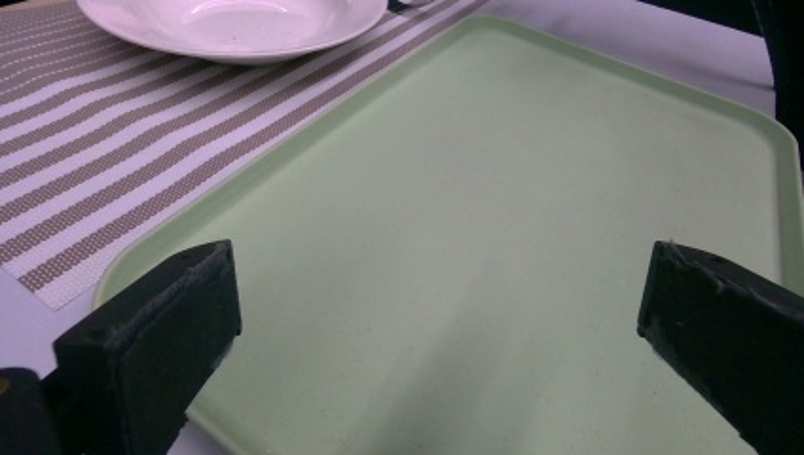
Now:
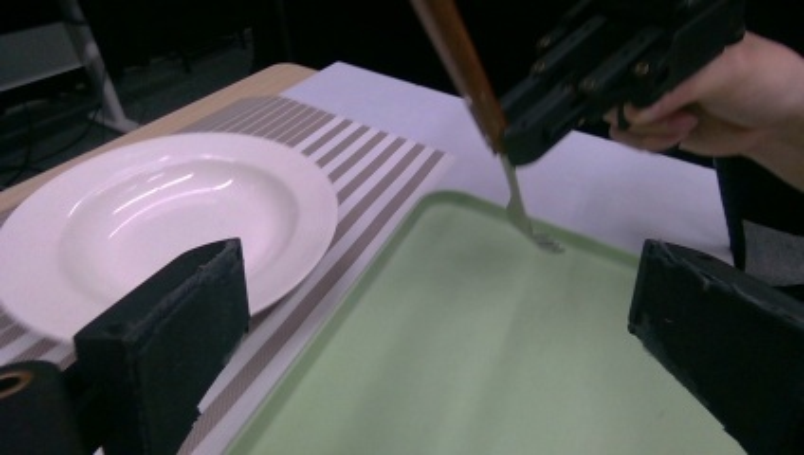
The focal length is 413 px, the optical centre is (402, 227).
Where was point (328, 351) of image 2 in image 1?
[369, 109]
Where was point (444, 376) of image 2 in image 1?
[475, 139]
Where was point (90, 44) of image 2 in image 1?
out of view
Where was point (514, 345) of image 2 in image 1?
[545, 130]
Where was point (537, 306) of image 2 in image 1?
[571, 108]
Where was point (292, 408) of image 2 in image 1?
[335, 139]
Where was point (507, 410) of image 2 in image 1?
[531, 168]
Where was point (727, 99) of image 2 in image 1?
out of view
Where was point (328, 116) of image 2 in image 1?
out of view
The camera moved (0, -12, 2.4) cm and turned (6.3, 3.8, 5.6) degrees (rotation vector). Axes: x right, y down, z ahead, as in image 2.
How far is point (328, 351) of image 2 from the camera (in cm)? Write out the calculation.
In image 1: (369, 109)
Lens distortion: small
With the camera's turn undone = (369, 109) rotated by (-6.3, -3.8, -5.6) degrees = (333, 161)
Parallax in y = 161 - 351 = -190 px
Pixels from centre = 161 - 227 = -66 px
Depth = (focal length * move down - pixels from centre * move ahead) / parallax = (413 * (-12) - (-66) * 2.4) / (-190) = (-4956 - (-158.4)) / (-190) = -4797.6 / (-190) = 25.3 cm
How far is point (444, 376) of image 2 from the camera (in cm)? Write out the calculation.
In image 1: (475, 139)
Lens distortion: small
With the camera's turn undone = (475, 139) rotated by (-6.3, -3.8, -5.6) degrees = (440, 181)
Parallax in y = 181 - 376 = -195 px
Pixels from centre = 181 - 227 = -46 px
Depth = (focal length * move down - pixels from centre * move ahead) / parallax = (413 * (-12) - (-46) * 2.4) / (-195) = (-4956 - (-110.4)) / (-195) = -4845.6 / (-195) = 24.8 cm
